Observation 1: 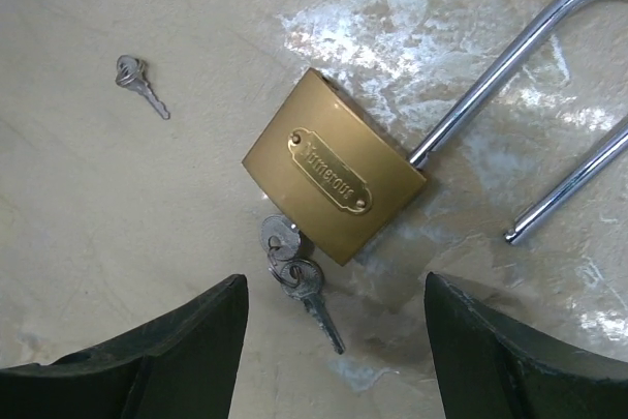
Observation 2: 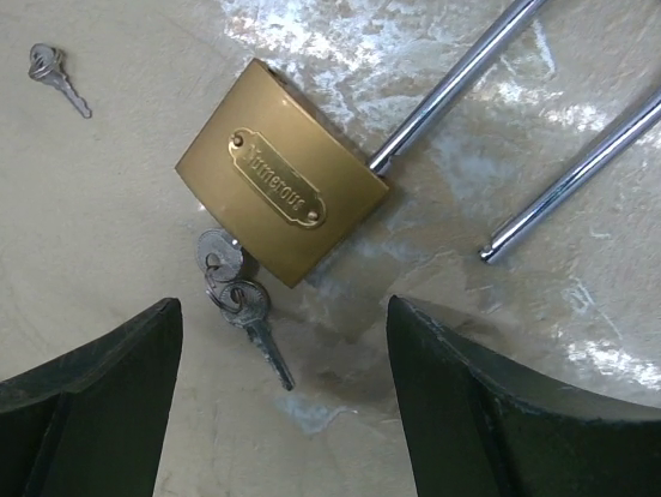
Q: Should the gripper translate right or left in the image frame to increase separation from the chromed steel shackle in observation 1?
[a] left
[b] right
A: a
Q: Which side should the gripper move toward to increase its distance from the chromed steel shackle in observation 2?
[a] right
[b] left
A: b
